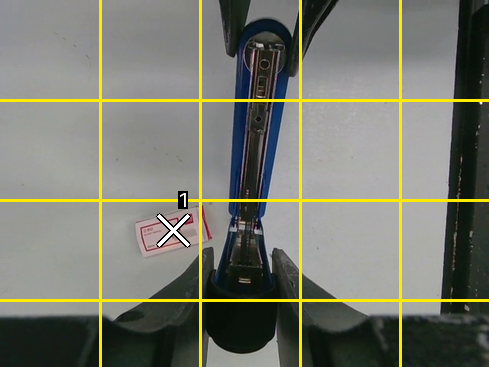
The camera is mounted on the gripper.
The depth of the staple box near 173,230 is 30.7cm.
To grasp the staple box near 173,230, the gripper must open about 3.7cm.
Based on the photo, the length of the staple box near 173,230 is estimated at 7.3cm.
